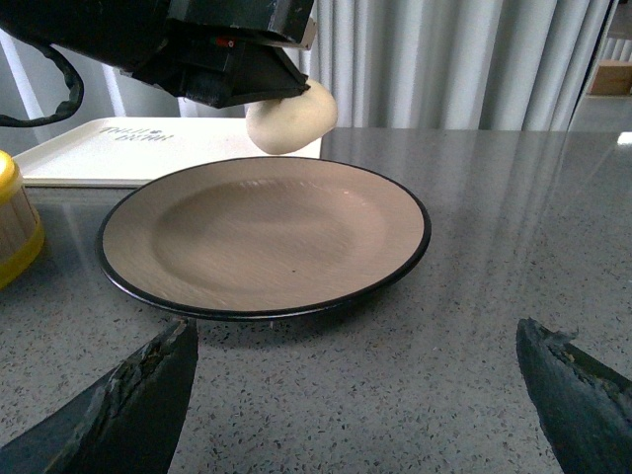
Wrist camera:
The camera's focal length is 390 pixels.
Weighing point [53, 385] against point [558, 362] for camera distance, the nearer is point [558, 362].
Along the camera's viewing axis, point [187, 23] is 191 mm out.
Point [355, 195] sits 338 mm from the camera.
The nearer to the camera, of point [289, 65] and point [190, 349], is point [190, 349].
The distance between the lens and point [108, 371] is 217 mm.
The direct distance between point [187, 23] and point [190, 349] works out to 168 mm.
